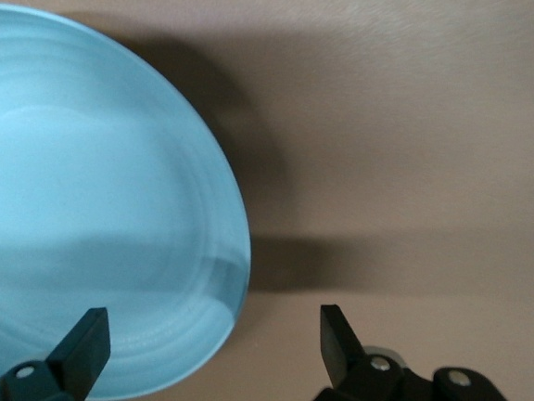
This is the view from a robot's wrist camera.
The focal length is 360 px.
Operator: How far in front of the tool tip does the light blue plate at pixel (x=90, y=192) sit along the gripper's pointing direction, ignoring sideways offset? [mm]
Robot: Approximately 20mm.
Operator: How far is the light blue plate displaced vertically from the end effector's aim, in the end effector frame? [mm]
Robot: 52mm up.
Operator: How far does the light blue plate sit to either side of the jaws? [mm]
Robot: 63mm left.
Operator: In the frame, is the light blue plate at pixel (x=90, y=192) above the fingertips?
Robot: Yes.
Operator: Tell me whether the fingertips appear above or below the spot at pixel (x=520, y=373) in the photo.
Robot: Above.
